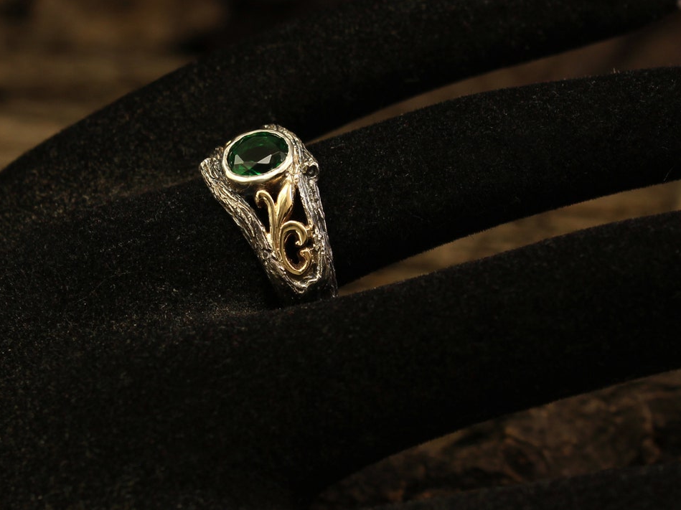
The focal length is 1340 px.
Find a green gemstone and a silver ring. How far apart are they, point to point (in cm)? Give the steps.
Green gemstone: at (257, 153), depth: about 13.7 cm
Silver ring: at (277, 207), depth: about 13.5 cm
Offset in the image plane: about 0.6 cm
Depth offset = 13.7 - 13.5 = 0.2 cm
Distance = sqrt(offset in the image plane^2 + depth offset^2) = sqrt(0.6^2 + 0.2^2) = 0.6 cm
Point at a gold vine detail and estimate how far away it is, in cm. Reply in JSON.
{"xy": [286, 229], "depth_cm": 13.4}
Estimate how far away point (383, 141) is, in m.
0.142
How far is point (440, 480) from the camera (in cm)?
14.7
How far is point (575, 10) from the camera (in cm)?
15.1
